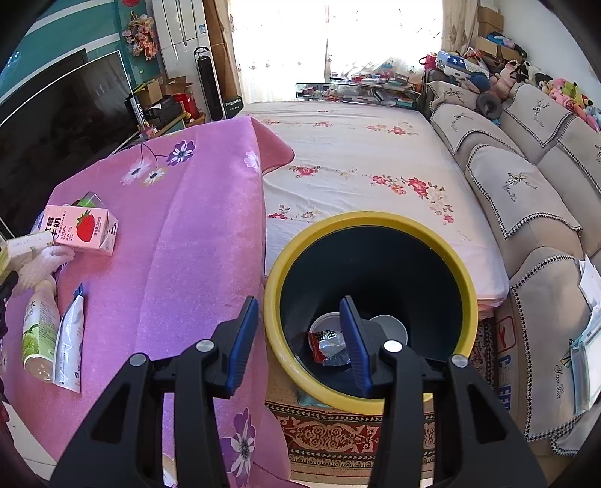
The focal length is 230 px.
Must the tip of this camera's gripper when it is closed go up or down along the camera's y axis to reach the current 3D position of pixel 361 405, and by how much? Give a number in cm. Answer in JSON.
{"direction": "down", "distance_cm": 9.6}

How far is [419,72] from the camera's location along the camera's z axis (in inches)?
66.67

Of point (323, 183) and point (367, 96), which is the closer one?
point (323, 183)

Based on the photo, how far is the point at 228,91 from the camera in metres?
2.068

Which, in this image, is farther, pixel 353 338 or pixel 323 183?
pixel 323 183

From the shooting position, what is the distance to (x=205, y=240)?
8.51 inches

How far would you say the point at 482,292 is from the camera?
64.8 centimetres

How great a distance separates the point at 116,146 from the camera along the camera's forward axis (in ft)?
4.260

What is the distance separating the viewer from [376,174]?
3.636 ft

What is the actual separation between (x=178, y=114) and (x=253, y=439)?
230.0 centimetres

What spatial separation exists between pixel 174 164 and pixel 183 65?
88.77 inches

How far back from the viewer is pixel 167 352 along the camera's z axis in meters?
0.149

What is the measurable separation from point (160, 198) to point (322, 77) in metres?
2.601

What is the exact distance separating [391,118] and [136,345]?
211.2 cm

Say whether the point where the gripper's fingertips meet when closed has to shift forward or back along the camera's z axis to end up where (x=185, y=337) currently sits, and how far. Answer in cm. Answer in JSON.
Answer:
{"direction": "forward", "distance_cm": 2.9}

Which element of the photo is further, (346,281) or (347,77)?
(347,77)

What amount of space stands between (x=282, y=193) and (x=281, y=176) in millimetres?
139

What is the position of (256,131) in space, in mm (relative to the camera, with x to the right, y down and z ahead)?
(-75, -206, 375)

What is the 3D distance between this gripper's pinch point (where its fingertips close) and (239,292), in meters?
0.080

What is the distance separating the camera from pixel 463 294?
207mm

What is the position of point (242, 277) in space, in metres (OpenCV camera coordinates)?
(-0.049, 0.029, 0.201)

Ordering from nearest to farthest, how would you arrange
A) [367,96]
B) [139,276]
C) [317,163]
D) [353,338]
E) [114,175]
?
[353,338] < [139,276] < [114,175] < [317,163] < [367,96]

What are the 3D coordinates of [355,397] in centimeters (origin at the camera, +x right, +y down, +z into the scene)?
(4.9, 13.0, 16.2)

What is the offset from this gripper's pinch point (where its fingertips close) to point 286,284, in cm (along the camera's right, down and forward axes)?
(-1.3, 0.7, 12.2)

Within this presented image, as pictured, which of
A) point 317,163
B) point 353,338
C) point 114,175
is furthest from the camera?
point 317,163

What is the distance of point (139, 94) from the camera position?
4.136 feet

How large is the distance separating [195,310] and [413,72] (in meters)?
2.796
